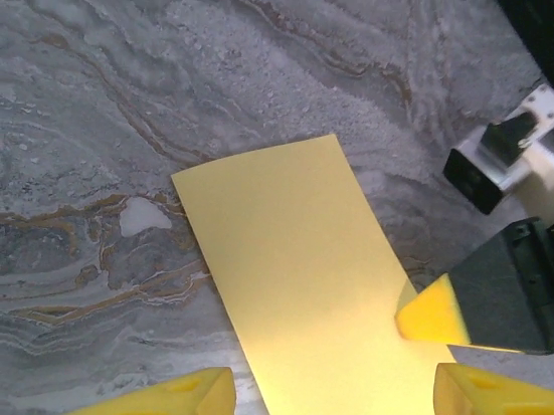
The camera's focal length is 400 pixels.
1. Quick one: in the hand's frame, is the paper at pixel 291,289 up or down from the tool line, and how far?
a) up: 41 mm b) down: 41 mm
b
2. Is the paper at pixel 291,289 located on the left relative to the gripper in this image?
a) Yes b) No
a
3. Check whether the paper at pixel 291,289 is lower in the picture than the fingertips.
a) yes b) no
b
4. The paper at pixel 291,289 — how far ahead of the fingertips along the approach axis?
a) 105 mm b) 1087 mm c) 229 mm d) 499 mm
a
